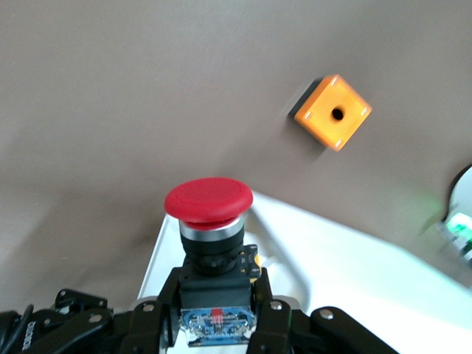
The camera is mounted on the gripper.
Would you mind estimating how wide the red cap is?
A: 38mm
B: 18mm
A
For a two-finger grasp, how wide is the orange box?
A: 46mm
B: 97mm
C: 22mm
B
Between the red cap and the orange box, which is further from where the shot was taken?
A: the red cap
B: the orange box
B
